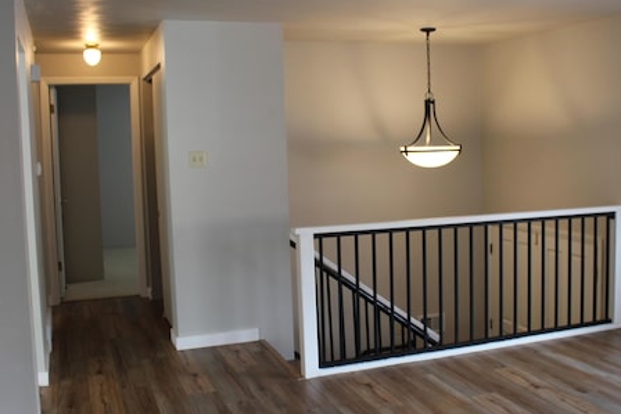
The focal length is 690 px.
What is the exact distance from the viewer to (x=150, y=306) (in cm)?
639

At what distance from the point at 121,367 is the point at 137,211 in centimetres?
238

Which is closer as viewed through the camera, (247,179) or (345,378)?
(345,378)

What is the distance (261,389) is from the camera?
4.03 m

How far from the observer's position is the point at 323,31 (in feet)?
17.6

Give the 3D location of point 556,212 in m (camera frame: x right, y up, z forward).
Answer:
(1.74, -0.04, 4.78)

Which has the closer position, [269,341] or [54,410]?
[54,410]

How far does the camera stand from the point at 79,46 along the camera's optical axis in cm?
595

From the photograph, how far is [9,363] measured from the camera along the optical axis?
3344 millimetres

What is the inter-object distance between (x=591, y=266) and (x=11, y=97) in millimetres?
4224

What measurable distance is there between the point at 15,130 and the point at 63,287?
396cm

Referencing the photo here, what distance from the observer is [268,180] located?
4.99 m

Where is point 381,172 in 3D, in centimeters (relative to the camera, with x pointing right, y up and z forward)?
(67, 32, 643)

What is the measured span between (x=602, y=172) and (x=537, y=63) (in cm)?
120

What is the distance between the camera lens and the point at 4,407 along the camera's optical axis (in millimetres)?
3372

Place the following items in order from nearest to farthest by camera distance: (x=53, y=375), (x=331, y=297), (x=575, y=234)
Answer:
(x=53, y=375) < (x=575, y=234) < (x=331, y=297)

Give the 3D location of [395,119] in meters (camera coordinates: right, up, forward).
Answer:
(0.80, 0.82, 6.44)

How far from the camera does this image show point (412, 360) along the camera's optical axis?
439cm

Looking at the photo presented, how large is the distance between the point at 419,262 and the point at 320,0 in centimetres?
314

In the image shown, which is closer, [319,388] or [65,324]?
[319,388]

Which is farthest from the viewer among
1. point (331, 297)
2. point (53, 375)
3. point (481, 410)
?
point (331, 297)

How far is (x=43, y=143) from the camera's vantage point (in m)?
6.36

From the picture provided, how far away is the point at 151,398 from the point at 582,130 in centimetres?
371
